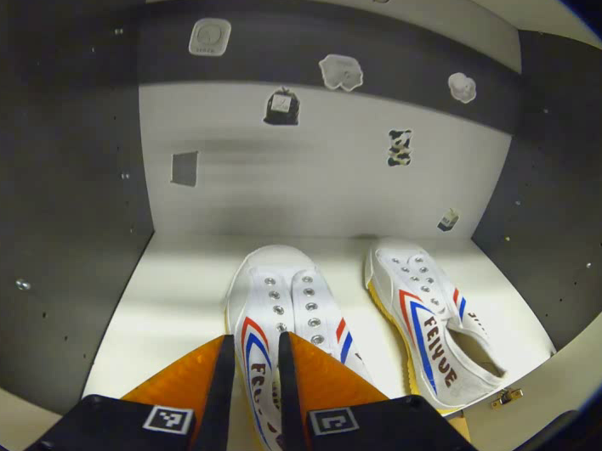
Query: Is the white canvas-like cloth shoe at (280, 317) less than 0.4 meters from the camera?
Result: Yes
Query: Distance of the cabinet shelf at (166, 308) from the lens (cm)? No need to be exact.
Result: 22 centimeters
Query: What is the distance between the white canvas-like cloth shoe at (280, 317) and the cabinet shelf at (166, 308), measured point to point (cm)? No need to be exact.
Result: 12 centimeters
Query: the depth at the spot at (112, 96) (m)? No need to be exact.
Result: 0.17 meters
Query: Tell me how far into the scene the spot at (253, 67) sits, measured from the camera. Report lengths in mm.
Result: 231 millimeters
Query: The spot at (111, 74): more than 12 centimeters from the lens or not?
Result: Yes
